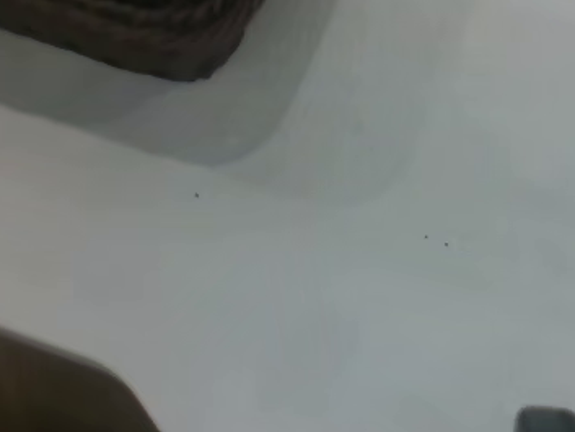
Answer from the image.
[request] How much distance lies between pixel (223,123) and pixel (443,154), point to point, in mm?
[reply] around 104 millimetres
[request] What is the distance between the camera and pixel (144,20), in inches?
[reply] around 14.8 inches
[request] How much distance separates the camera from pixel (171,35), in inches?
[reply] around 14.7 inches
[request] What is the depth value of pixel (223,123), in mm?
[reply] around 469 millimetres
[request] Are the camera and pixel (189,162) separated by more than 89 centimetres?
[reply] nope
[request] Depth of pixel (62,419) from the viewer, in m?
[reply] around 1.391 metres
